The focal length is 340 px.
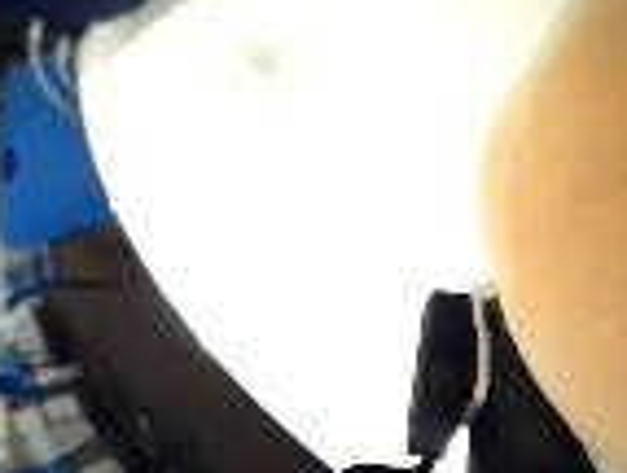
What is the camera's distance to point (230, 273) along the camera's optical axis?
0.13 metres

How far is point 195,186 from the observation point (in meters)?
0.14

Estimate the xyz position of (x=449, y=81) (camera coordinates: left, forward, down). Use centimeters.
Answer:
(-3.2, 7.6, -3.8)

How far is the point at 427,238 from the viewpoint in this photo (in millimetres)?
84

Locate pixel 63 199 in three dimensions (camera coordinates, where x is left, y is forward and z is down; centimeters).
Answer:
(41.2, 48.8, -7.2)

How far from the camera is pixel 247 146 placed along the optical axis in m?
0.12

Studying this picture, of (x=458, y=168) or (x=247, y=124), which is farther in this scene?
(x=247, y=124)

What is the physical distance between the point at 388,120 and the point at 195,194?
87 millimetres

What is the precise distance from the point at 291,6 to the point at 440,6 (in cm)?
4.9

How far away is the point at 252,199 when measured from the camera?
0.391 feet

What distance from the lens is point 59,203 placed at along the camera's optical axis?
48.7 centimetres

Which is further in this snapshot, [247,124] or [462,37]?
[247,124]

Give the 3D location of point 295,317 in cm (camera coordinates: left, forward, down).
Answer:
(0.6, 11.3, 2.7)

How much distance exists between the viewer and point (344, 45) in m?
0.09

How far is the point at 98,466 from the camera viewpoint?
171.3 centimetres

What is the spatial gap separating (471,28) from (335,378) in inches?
4.25

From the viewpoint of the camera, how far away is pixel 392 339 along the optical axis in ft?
0.30

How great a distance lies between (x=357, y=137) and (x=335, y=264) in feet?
0.12

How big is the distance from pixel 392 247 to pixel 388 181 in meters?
0.02

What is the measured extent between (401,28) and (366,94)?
2.0 centimetres
